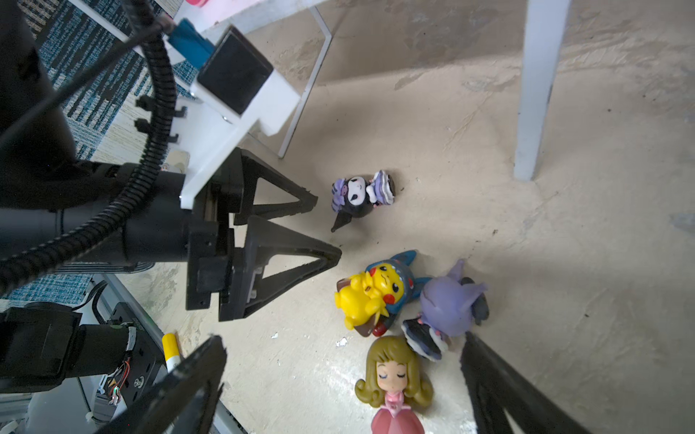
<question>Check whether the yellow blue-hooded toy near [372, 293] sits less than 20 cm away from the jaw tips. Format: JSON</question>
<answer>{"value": true}</answer>
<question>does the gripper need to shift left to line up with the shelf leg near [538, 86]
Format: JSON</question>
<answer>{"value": false}</answer>
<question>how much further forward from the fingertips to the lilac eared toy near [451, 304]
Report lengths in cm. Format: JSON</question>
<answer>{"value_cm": 4.7}</answer>
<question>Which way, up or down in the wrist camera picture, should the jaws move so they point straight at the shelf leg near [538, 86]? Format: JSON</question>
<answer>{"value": "up"}</answer>
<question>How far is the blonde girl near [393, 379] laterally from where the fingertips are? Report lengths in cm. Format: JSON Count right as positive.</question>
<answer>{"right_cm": 3.3}</answer>
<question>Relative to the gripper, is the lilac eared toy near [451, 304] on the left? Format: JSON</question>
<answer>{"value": false}</answer>
